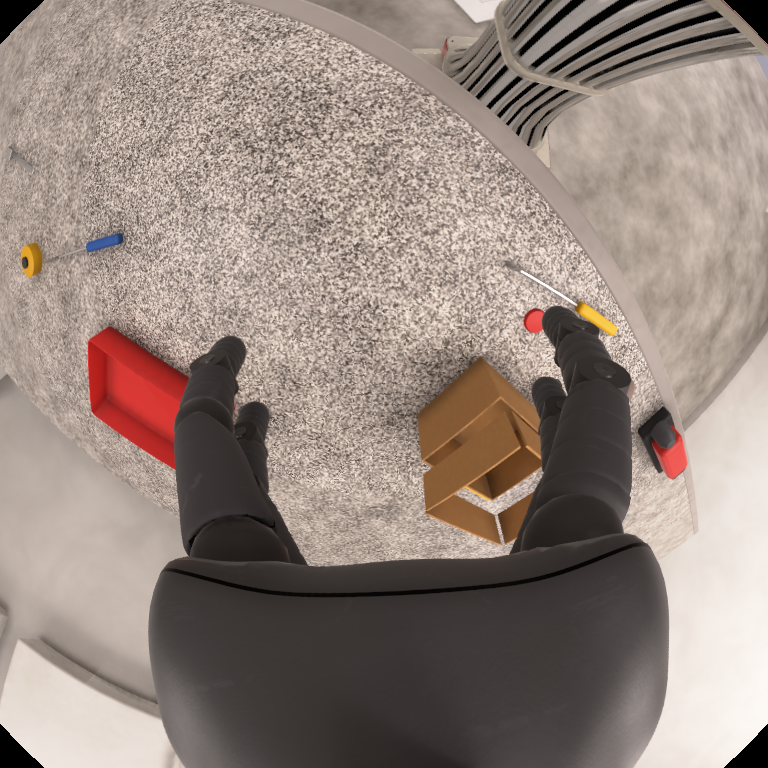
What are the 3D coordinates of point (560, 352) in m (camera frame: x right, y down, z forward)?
(0.061, -0.011, 0.095)

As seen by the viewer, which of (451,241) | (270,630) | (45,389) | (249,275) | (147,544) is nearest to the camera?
(270,630)

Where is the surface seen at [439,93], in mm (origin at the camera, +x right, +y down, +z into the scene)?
(63, -329, 236)

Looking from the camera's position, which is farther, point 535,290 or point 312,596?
point 535,290

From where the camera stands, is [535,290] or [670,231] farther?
[670,231]

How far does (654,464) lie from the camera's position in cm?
52.9

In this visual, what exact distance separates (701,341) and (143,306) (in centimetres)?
273.7

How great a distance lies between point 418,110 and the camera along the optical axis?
25.1cm

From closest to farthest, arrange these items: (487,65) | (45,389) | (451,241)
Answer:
1. (451,241)
2. (487,65)
3. (45,389)

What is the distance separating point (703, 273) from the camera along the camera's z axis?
106.3 cm

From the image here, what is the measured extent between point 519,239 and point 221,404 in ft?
1.244

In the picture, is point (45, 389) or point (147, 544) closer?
point (45, 389)

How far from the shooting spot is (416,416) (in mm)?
484

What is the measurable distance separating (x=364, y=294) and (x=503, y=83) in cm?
61.5

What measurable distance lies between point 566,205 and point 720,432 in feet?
8.657

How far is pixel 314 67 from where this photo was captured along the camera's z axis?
21.7 centimetres

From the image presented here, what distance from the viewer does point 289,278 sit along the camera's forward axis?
368mm

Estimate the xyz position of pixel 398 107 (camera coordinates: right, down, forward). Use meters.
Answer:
(0.016, -0.312, 0.250)

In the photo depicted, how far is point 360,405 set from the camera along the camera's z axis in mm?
475

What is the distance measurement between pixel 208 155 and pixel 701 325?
2526mm

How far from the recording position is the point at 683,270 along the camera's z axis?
1084 millimetres

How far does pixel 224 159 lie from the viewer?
0.908 feet

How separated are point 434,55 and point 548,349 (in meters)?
1.137
